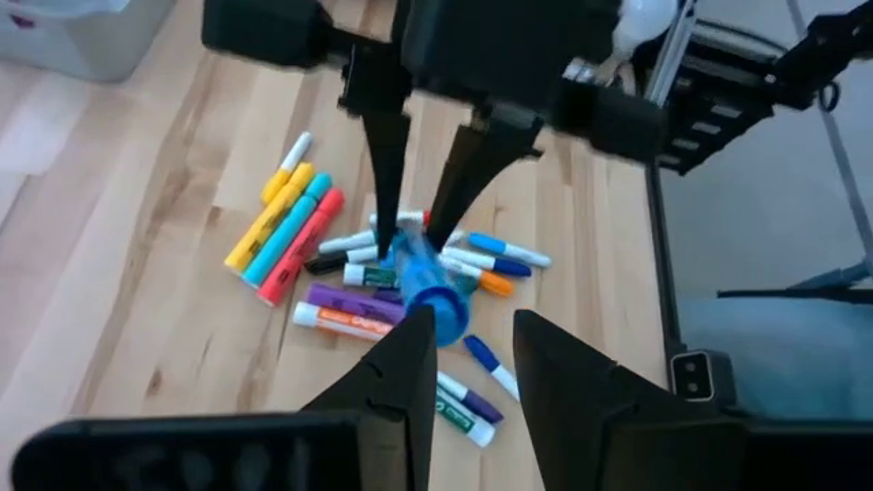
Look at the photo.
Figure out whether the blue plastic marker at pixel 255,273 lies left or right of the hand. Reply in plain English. Aligning the TCP with the blue plastic marker at pixel 255,273 requires a shift to the left.
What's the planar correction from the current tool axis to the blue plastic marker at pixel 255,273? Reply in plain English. The in-plane displacement from the gripper axis to the blue plastic marker at pixel 255,273 amounts to 0.162 metres to the left and 0.086 metres down.
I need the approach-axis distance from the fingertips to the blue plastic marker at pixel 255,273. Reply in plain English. The forward distance from the fingertips along the gripper's axis to the blue plastic marker at pixel 255,273 is 0.235 metres.
